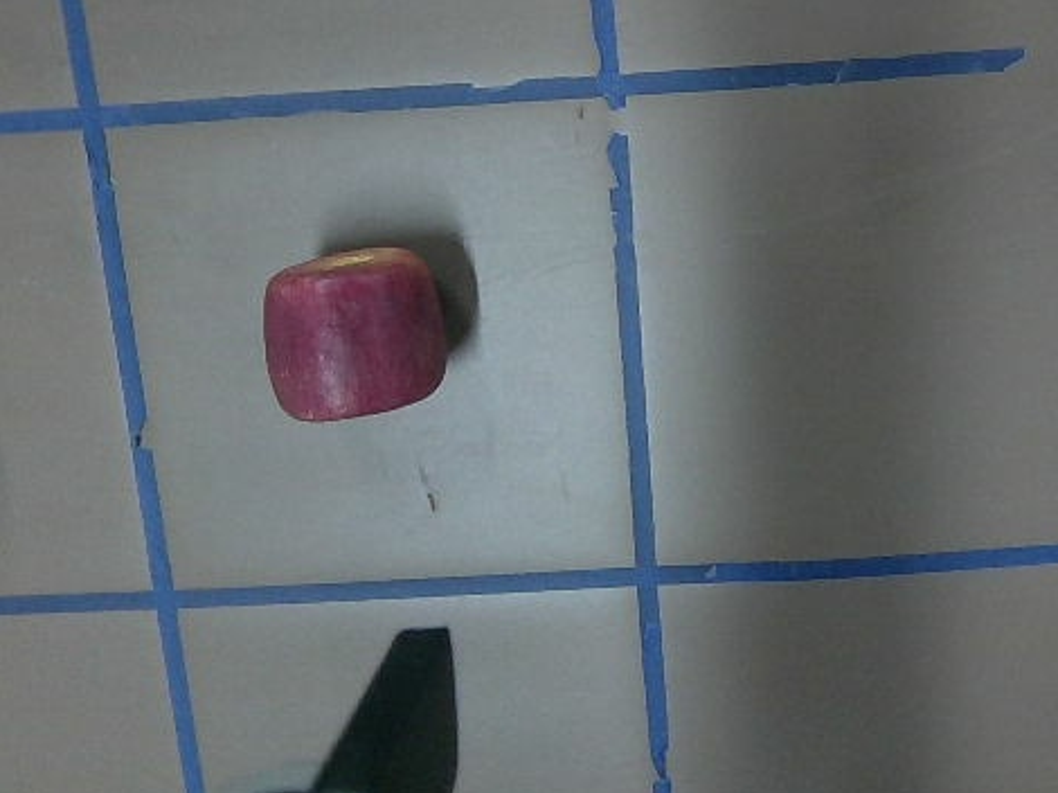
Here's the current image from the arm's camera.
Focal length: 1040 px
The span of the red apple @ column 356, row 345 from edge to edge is 7.1 centimetres.
